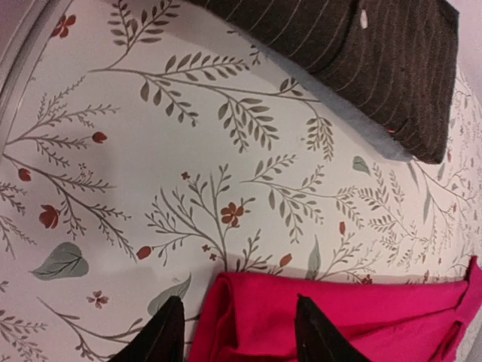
**Should the TCP slide left or right to align with the pink fabric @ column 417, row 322?
1: right 2: left**
1: right

**Range to the pink fabric?
1: 8.5 inches 2: 3.9 inches**
1: 8.5 inches

**Along the gripper frame's vertical axis, how far is the pink fabric from where the gripper points?
1: down 6.2 inches 2: up 6.2 inches**
1: down 6.2 inches

